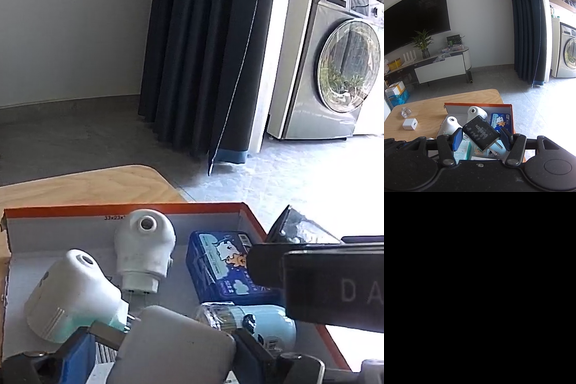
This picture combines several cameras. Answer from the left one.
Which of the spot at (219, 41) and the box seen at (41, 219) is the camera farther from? The spot at (219, 41)
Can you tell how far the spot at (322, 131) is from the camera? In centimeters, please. 184.5 cm
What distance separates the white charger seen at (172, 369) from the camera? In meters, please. 0.117 m
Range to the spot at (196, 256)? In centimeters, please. 31.6 cm
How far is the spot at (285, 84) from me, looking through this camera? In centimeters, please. 162.3 cm
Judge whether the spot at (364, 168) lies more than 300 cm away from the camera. Nope
